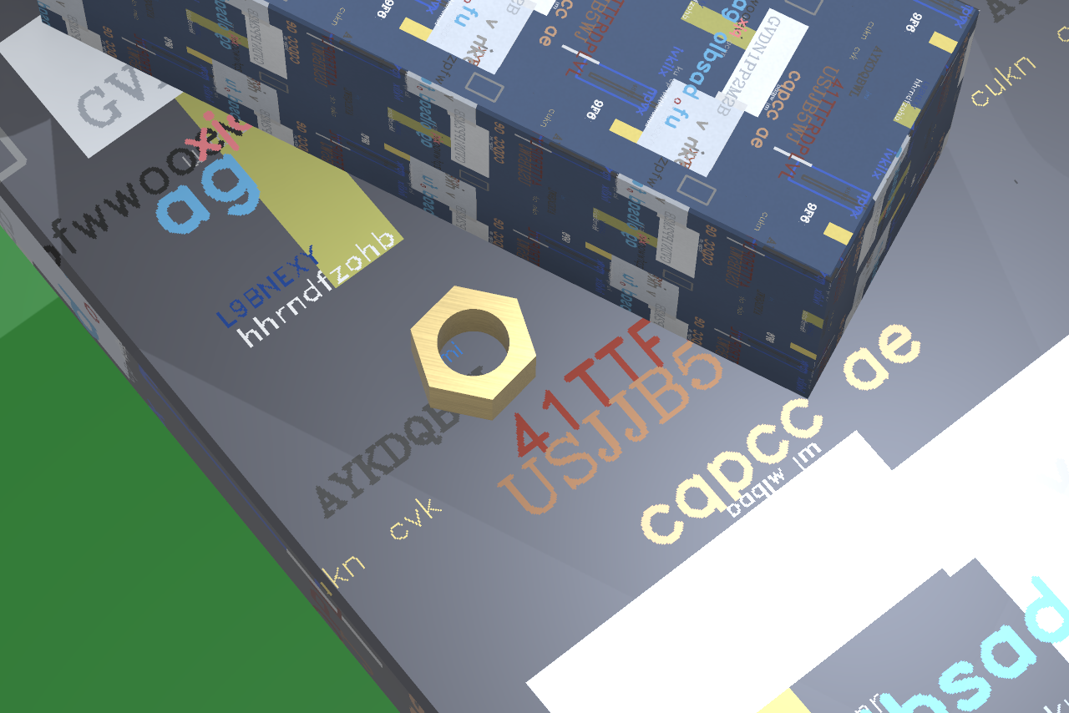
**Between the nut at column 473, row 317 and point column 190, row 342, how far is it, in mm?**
Approximately 66 mm.

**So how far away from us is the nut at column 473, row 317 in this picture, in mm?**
The nut at column 473, row 317 sits about 942 mm away.

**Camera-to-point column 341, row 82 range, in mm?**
Estimated at 918 mm.

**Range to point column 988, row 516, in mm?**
934 mm.

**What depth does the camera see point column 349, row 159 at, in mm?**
It's about 956 mm away.

